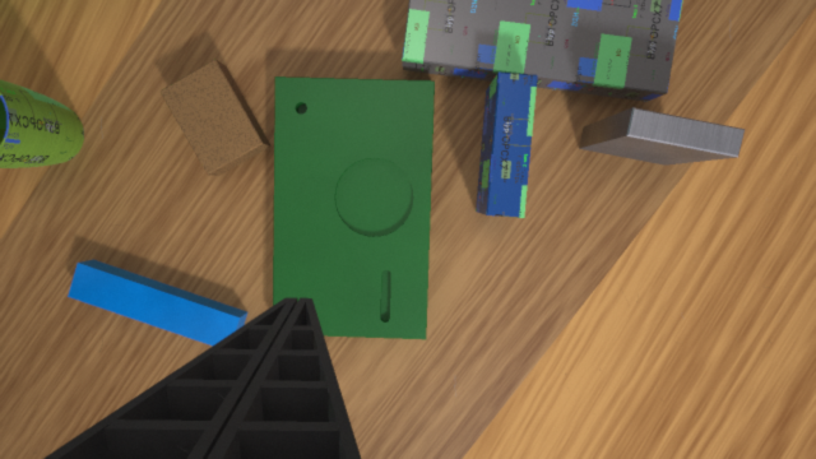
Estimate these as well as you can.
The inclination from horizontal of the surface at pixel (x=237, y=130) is 0°.
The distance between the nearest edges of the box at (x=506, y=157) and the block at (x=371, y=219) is 3.1 centimetres.
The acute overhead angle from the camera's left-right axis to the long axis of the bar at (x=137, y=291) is 19°.
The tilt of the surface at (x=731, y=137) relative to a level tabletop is 0°.
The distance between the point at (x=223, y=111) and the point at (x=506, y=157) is 18.1 centimetres.
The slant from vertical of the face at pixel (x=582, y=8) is 90°.
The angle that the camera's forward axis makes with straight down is 4°.
